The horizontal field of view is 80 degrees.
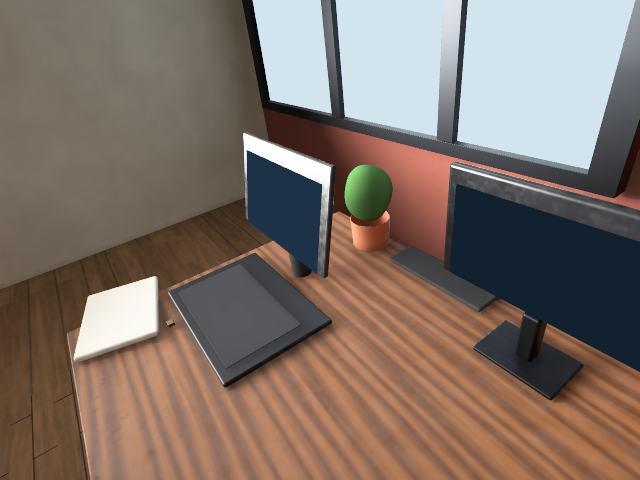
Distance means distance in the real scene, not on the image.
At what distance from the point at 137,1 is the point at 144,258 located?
200.1cm

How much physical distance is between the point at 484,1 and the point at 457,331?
1375 millimetres

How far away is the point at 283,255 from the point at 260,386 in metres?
0.641

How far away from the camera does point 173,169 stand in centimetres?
349.4

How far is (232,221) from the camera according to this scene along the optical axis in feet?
11.813

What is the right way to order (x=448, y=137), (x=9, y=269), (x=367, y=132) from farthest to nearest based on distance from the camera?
(x=9, y=269) → (x=367, y=132) → (x=448, y=137)

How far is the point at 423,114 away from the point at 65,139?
8.819 feet

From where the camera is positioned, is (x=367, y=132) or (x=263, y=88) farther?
(x=263, y=88)

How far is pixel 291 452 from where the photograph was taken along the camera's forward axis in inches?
34.61

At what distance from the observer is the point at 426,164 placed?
7.365ft

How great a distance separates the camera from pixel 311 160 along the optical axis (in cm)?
105.0

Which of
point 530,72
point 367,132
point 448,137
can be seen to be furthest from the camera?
point 367,132

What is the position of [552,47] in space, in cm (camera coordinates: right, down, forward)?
(88.7, -73.4, 144.2)

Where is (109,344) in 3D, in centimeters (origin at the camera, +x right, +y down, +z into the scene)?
(-67.9, 33.7, 121.9)

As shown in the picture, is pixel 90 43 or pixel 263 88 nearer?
pixel 90 43

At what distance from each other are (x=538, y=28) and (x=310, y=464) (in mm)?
1689

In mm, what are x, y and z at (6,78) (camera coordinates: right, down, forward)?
(-2166, -1116, 2611)

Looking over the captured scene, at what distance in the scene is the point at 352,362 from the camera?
1.077 m

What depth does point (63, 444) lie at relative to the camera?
1.822 meters

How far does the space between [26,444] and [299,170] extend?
1.968m

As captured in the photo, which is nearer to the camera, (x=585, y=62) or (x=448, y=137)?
(x=585, y=62)

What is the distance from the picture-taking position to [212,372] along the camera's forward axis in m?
1.105

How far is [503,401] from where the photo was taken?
3.035 ft
